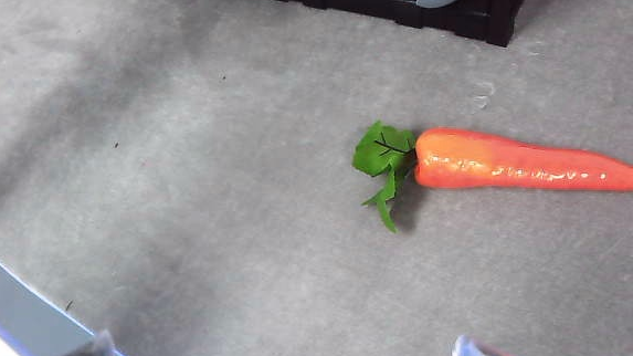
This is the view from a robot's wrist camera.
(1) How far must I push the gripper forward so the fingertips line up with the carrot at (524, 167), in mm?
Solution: 200mm.
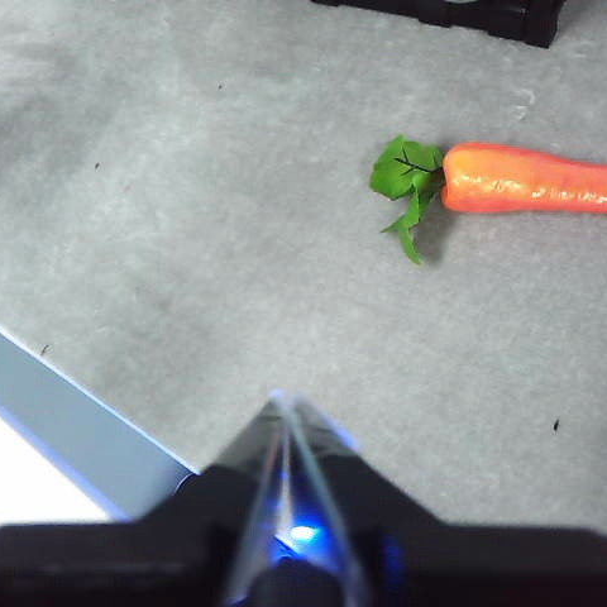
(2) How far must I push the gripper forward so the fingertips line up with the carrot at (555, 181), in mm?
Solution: 202mm.
